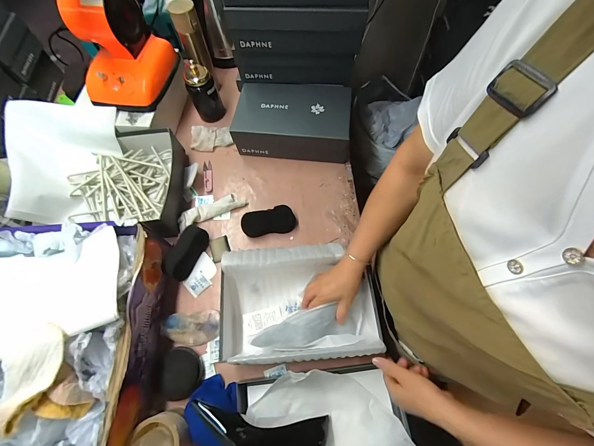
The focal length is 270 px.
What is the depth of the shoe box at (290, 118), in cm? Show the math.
Opposite edges: (232, 119), (349, 124)
True size across the view ≈ 32.3 cm
Size in pixels = √((349 − 232)² + (124 − 119)²) = 117 px
Depth = focal length × true size ÷ size in pixels = 270 × 32.3 ÷ 117 = 74.5 cm
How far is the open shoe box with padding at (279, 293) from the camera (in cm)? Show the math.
Opposite edges: (220, 303), (374, 303)
True size across the view ≈ 31.3 cm
Size in pixels = 374 − 220 = 154 px
Depth = focal length × true size ÷ size in pixels = 270 × 31.3 ÷ 154 = 54.9 cm
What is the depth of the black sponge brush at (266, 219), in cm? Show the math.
Opposite edges: (241, 229), (295, 216)
True size across the view ≈ 13.7 cm
Size in pixels = √((295 − 241)² + (229 − 216)²) = 56 px
Depth = focal length × true size ÷ size in pixels = 270 × 13.7 ÷ 56 = 66.1 cm
